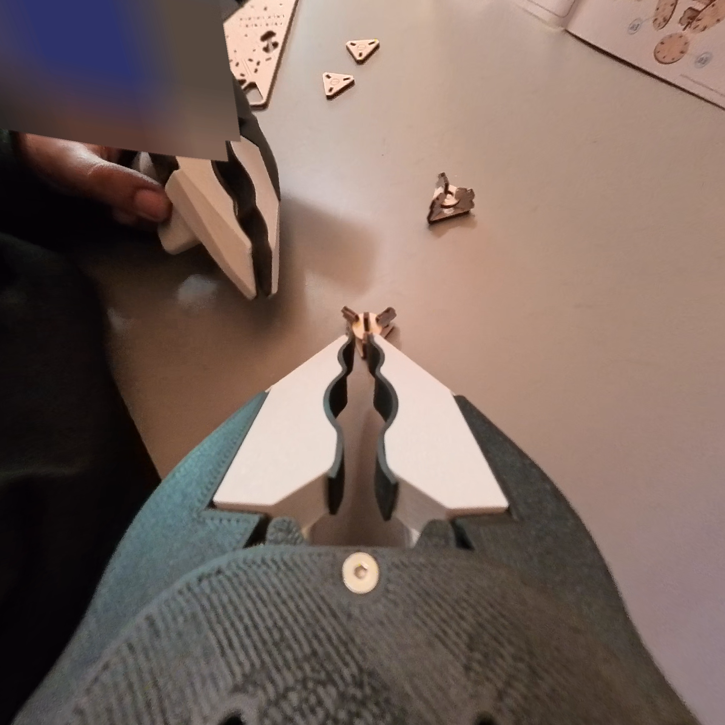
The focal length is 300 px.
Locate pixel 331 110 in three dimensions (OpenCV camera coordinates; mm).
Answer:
(-26, -212, 256)

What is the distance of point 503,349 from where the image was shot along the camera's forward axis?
179 millimetres

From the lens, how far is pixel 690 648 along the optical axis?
129 mm

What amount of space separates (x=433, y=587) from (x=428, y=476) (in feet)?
0.079

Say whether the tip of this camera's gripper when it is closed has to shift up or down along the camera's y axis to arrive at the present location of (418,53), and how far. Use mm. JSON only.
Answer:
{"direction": "up", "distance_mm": 256}

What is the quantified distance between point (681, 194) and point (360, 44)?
0.283m

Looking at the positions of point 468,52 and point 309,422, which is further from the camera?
point 468,52

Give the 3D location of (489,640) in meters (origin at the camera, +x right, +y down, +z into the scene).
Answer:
(0.018, 0.039, 0.043)

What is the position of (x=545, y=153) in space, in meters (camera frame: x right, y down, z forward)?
(0.131, -0.150, 0.218)

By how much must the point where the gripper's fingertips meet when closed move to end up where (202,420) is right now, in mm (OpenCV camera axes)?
(-97, 49, 32)

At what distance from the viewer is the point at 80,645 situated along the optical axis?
45 mm

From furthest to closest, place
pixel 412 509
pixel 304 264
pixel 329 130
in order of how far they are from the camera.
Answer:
pixel 329 130
pixel 304 264
pixel 412 509

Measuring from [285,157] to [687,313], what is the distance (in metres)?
0.292

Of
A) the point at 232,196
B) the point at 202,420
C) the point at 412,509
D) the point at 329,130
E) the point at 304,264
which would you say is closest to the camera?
the point at 412,509

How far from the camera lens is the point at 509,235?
0.201 meters

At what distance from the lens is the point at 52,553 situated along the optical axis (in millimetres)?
154

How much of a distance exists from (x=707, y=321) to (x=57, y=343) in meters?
0.374

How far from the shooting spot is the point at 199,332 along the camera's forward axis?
0.204m

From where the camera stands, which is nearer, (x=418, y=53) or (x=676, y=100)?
(x=676, y=100)

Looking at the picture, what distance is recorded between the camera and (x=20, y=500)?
146 millimetres

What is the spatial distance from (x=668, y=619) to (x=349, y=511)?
0.147m

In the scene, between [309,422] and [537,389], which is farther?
[537,389]

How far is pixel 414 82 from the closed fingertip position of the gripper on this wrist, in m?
0.247

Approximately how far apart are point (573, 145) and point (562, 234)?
7.8 centimetres

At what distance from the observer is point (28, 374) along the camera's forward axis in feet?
0.542

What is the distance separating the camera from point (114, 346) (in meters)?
0.207

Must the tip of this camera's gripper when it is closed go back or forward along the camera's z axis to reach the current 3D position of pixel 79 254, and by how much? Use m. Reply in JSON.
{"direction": "forward", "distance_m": 0.082}
